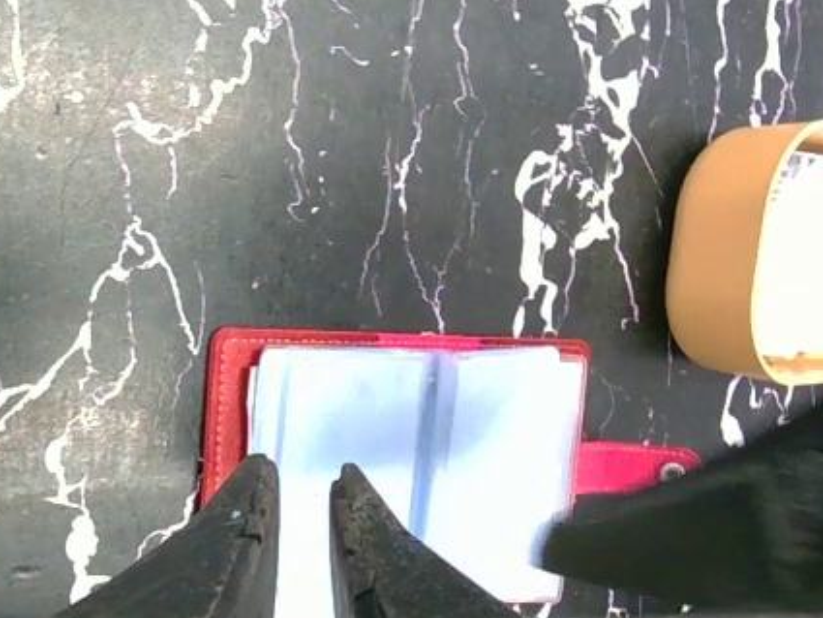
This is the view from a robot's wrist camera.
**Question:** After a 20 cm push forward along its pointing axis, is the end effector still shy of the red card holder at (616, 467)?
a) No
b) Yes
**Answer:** a)

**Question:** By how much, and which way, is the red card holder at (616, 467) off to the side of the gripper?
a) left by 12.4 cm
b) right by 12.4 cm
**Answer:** b)

